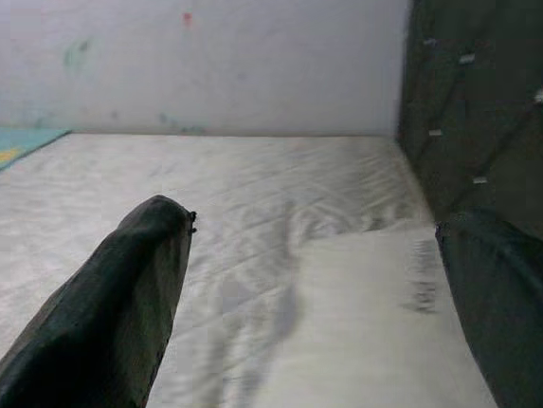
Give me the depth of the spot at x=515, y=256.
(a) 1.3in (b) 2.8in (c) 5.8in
b
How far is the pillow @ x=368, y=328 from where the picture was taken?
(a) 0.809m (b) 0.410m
b
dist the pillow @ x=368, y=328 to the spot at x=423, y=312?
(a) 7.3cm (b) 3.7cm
a
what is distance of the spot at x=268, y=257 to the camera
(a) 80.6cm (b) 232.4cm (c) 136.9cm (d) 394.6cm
a
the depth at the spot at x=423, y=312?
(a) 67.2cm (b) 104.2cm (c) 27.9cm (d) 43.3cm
d
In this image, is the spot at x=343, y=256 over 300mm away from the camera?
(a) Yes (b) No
a
